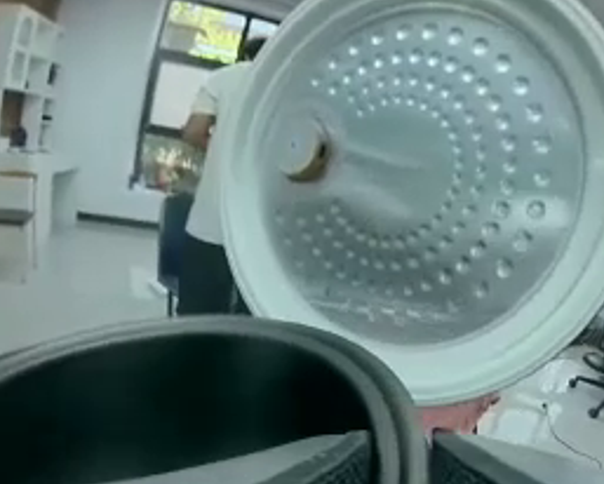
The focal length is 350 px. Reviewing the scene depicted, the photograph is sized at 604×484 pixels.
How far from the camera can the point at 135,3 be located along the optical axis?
342.9 cm

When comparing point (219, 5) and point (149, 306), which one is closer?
point (149, 306)

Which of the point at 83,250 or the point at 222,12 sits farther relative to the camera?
the point at 222,12

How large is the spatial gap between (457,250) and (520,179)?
5.0cm

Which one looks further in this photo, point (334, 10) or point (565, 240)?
point (334, 10)

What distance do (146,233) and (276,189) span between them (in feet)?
13.035

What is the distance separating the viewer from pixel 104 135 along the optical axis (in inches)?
147.38

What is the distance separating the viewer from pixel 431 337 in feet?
0.588

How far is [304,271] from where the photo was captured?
0.241 metres

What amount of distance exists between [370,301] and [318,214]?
0.220 feet

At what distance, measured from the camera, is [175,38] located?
3679mm

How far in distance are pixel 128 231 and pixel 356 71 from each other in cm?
408.7

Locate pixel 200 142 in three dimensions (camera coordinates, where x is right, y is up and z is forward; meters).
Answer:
(-0.367, 0.352, 1.281)

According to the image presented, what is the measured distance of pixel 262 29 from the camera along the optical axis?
3788 millimetres

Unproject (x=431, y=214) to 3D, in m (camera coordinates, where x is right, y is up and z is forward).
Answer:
(0.069, 0.015, 0.183)

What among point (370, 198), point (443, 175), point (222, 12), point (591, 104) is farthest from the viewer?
point (222, 12)

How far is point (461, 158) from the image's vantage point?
17.3 centimetres

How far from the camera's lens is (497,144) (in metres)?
0.159

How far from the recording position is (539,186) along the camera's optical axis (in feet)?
0.474

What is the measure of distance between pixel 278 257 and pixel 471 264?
13.6cm

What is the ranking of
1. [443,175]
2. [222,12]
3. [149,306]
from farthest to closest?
[222,12], [149,306], [443,175]

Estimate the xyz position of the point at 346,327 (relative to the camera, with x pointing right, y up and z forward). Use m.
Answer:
(0.027, -0.054, 0.217)

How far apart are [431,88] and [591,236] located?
121 mm
